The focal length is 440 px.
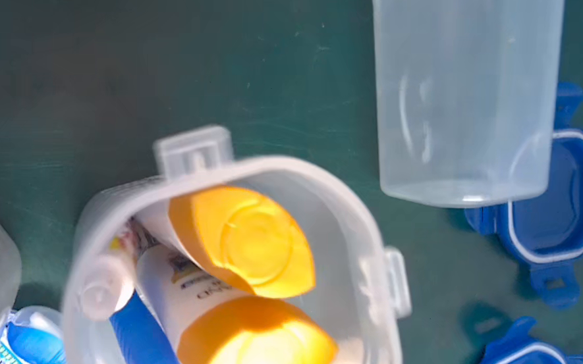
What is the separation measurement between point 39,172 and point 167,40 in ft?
0.29

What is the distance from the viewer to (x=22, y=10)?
0.600 feet

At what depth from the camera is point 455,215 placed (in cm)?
30.3

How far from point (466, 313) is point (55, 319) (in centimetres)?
24.6

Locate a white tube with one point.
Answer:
[103, 289]

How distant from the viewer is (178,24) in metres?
0.22

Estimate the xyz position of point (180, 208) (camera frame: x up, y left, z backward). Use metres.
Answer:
(-0.007, 0.032, -0.121)

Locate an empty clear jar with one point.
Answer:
(463, 32)

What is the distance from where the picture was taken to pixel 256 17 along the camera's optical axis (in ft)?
0.78

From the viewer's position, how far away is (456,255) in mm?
306

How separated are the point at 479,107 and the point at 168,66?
14.0 centimetres

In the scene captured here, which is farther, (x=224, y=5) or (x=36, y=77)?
(x=224, y=5)

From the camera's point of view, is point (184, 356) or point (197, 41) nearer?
point (184, 356)

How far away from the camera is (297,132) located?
0.25 metres

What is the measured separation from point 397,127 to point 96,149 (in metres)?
0.15

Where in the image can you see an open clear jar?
[367,339]

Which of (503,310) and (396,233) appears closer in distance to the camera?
(396,233)

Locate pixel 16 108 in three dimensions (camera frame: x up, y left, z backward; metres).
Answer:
(0.033, 0.128, -0.183)

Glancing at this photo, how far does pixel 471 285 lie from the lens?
0.31 m

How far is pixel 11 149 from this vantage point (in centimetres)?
18.3
